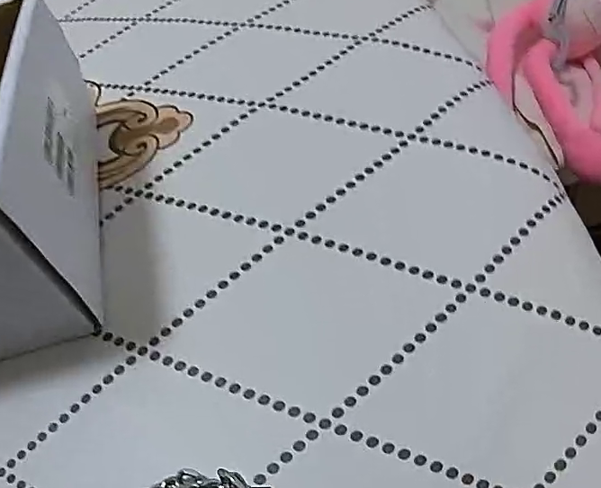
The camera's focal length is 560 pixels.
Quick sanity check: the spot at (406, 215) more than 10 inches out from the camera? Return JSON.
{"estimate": false}
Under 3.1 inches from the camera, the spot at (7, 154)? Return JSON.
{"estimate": false}
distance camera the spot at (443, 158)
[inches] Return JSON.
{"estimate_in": 7.9}
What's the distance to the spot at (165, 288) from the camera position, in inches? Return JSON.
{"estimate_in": 7.2}
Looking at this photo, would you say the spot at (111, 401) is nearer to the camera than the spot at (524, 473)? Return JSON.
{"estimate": false}
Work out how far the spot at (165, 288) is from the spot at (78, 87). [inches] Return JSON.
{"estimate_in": 4.0}
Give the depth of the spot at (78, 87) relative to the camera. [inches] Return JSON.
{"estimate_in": 8.5}
